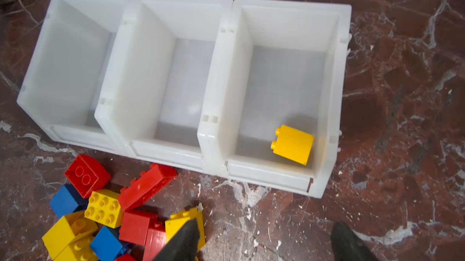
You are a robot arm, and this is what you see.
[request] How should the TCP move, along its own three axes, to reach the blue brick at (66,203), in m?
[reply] The fingertips will meet the blue brick at (66,203) after a gripper-frame move of 0.268 m left, 0.139 m down and 0.137 m forward.
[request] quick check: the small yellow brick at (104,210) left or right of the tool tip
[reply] Easy: left.
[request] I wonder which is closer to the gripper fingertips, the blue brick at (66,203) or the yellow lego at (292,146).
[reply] The answer is the yellow lego.
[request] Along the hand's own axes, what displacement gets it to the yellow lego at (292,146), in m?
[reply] The gripper should go 0.035 m right, 0.043 m down and 0.123 m forward.
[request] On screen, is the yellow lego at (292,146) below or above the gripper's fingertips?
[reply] The yellow lego at (292,146) appears above the gripper's fingertips in the camera image.
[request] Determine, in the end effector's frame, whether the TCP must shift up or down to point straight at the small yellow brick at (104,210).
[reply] It's down.
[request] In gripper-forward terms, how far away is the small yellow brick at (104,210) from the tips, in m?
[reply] 0.122 m from the fingertips.
